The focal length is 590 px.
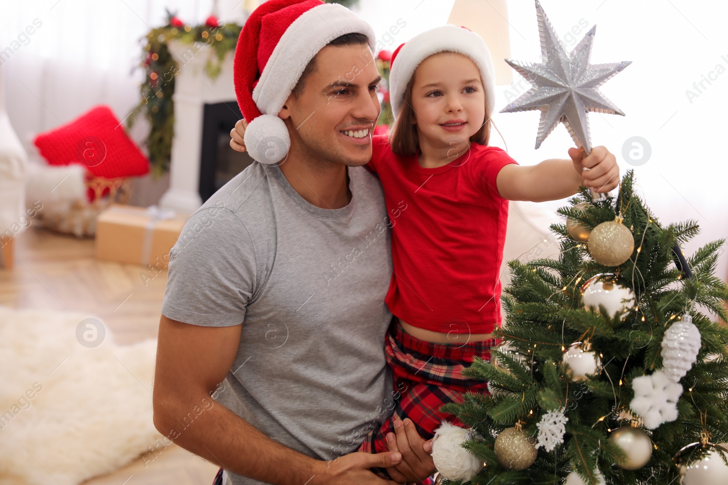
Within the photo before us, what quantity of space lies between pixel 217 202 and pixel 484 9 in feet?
5.43

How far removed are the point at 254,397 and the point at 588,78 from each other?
941 millimetres

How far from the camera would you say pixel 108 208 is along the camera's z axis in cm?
434

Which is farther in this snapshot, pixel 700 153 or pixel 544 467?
pixel 700 153

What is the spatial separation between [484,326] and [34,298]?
9.21ft

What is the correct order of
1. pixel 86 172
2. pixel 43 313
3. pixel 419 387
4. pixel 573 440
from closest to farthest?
pixel 573 440 < pixel 419 387 < pixel 43 313 < pixel 86 172

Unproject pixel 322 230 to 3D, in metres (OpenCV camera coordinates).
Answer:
(-0.09, -0.03, 1.35)

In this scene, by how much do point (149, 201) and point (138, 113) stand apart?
77 centimetres

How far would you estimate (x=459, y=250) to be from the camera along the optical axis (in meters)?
1.36

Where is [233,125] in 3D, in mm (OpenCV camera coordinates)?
(-930, -835, 4227)

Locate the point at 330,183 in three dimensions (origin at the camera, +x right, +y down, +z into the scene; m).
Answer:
(-0.08, -0.14, 1.41)

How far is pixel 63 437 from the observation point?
219cm

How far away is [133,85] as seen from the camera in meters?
4.82

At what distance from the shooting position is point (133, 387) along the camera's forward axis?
2541 millimetres

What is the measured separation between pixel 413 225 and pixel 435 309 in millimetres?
211

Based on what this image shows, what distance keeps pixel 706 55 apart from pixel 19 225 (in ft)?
12.9

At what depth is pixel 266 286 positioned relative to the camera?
4.10 ft

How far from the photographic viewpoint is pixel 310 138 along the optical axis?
54.1 inches

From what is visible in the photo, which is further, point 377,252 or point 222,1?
point 222,1

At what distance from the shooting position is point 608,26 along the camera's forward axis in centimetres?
316

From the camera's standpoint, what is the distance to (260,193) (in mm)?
1316

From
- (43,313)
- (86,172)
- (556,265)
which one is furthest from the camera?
(86,172)

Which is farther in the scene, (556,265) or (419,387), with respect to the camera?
(419,387)
